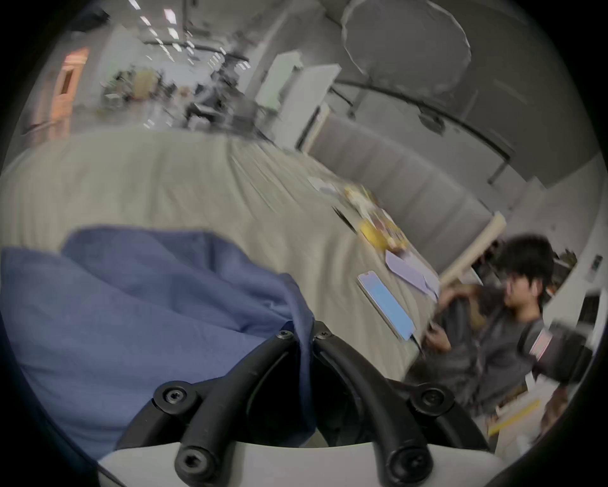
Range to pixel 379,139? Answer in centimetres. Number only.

73.0

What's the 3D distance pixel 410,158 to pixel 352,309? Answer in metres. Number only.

0.724

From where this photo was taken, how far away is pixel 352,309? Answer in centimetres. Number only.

26.9

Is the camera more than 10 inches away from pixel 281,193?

yes

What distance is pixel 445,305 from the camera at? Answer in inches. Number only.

19.4

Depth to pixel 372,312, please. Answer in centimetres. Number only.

28.8

